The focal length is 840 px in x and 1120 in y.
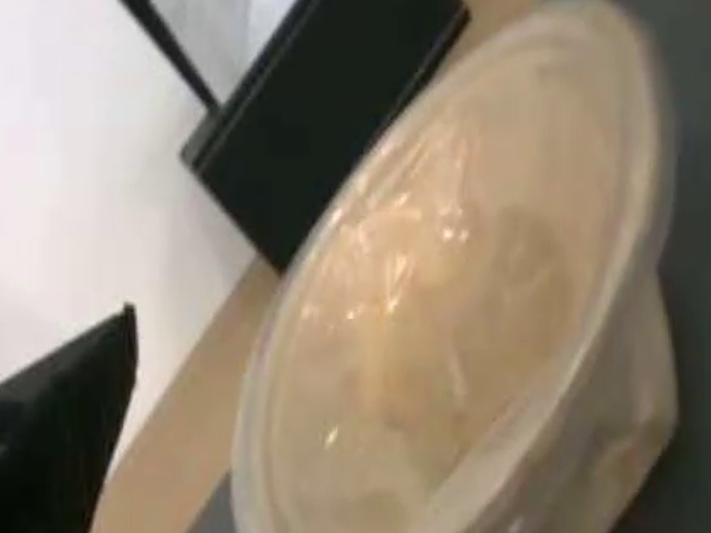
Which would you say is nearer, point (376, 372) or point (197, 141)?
point (376, 372)

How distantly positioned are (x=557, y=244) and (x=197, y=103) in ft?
1.59

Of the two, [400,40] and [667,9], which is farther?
[400,40]

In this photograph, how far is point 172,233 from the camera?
2.294 ft

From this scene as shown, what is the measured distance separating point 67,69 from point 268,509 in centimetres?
52.3

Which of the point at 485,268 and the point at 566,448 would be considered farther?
the point at 485,268

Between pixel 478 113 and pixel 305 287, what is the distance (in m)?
0.08

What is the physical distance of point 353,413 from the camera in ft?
0.91

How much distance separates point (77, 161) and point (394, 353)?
0.45 meters

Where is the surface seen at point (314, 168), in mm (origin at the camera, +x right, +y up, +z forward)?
(-27, 48, 566)

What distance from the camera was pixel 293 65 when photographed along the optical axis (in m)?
0.56

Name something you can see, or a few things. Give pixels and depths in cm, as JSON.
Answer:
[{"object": "bowl", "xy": [458, 311], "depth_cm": 29.1}]

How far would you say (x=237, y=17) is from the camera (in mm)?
596

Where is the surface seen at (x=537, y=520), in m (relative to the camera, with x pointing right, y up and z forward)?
(0.035, -0.037, 0.157)

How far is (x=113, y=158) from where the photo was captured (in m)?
0.68

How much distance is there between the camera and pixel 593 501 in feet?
0.65

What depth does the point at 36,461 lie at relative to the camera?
0.308 feet

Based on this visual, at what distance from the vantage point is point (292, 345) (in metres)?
0.29
